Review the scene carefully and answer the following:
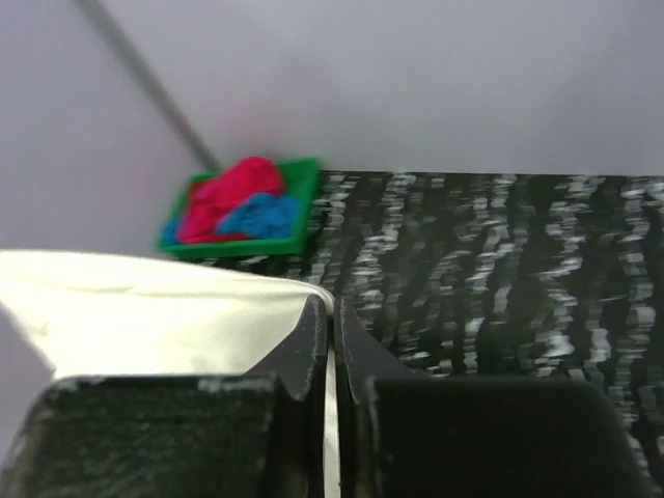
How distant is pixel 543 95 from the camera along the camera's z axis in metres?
0.657

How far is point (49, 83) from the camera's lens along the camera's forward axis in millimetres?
753

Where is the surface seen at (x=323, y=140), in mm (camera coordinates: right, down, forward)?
(-29, -254, 914)

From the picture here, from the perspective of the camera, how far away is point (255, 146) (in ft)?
3.315

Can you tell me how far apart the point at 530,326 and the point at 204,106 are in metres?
0.826

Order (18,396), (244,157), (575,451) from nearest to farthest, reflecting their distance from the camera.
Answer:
1. (575,451)
2. (18,396)
3. (244,157)

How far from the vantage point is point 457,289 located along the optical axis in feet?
2.313

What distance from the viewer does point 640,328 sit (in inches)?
22.89

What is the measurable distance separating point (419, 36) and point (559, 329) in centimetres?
50.6

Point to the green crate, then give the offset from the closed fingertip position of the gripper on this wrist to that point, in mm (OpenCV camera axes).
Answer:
(241,246), offset (-202, -35, 722)

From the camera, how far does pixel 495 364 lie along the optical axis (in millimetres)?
615

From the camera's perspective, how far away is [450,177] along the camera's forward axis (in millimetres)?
856

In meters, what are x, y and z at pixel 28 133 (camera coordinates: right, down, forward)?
(-0.562, -0.220, 0.734)

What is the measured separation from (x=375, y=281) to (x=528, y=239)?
284 millimetres

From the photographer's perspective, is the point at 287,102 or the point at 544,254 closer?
the point at 544,254

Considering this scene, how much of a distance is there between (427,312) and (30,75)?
2.712 ft

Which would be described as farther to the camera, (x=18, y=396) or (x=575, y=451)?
(x=18, y=396)

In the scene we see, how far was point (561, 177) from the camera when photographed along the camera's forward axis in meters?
0.769
